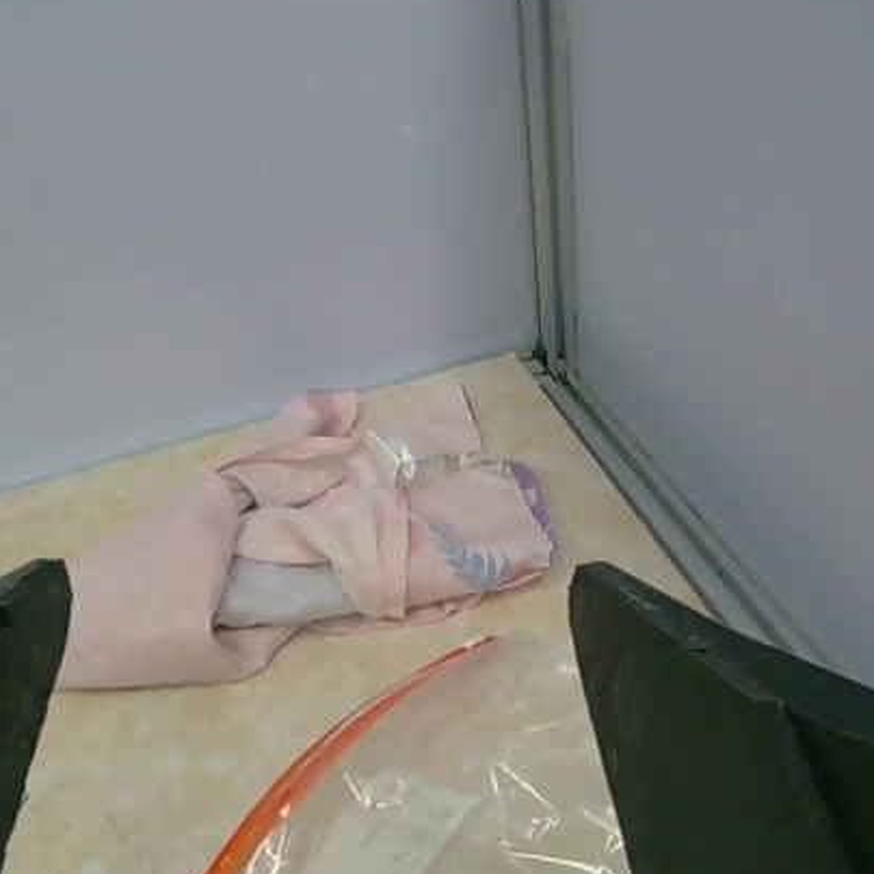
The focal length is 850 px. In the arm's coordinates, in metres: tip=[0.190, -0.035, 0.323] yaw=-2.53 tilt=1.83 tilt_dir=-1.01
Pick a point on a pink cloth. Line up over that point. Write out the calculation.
Pink cloth: pixel (420, 531)
Spot straight below the gripper: below the picture
Gap right in the picture ≈ 0.006 m
Gap up in the picture ≈ 0.307 m
Picture right, in the arm's axes = (cos(yaw), sin(yaw)) = (cos(-2.53), sin(-2.53)) = (-0.819, -0.574)
Picture up, in the arm's axes = (-sin(yaw), cos(yaw)) = (0.574, -0.819)
Move = gap right · picture right + gap up · picture up = 0.006 · (-0.819, -0.574) + 0.307 · (0.574, -0.819) = (0.171, -0.255) m
New position = tip + move = (0.190, -0.035) + (0.171, -0.255) = (0.361, -0.290) m
Distance to move = √(0.171² + (-0.255)²) = 0.307 m
Lined up to begin with (within 0.02 m)? 0.307 ≥ 0.02, so no
